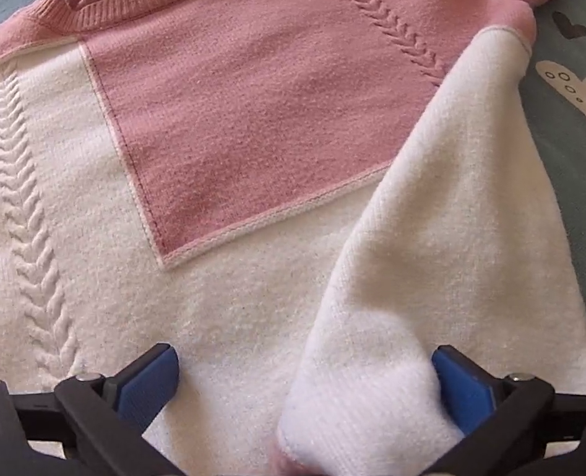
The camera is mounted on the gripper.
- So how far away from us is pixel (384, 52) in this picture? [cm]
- That's 24.8cm.
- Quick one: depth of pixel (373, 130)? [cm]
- Pixel (373, 130) sits about 21.4cm away.
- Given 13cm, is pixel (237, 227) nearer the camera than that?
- No.
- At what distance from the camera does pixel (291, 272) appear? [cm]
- About 17.4cm.
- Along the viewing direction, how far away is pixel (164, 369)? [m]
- 0.130m.
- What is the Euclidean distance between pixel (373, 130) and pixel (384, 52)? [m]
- I'd say 0.068m.
